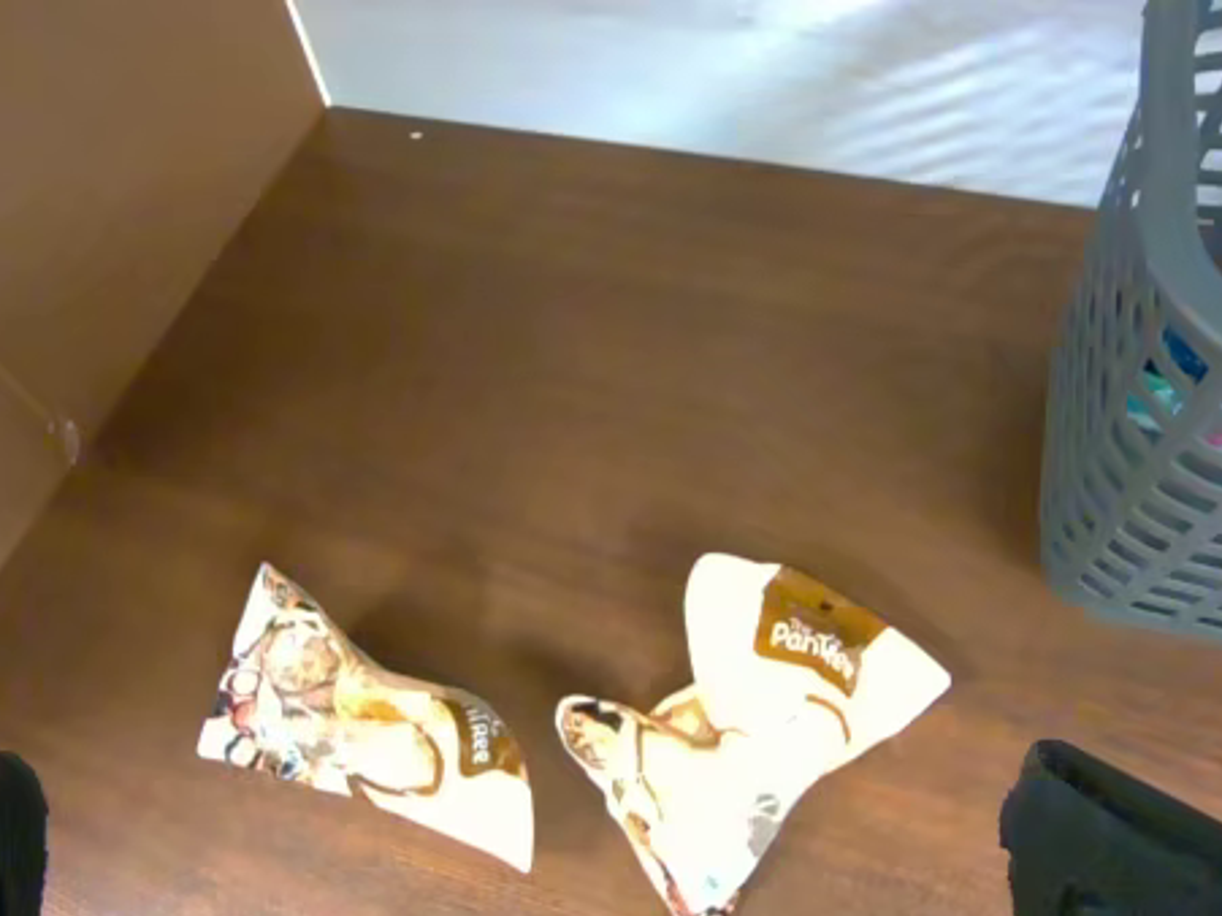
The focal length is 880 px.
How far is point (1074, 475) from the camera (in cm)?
45.5
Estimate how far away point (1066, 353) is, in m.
0.519
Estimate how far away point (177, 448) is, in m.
0.662
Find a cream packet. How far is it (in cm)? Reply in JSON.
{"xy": [367, 733], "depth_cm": 48.4}
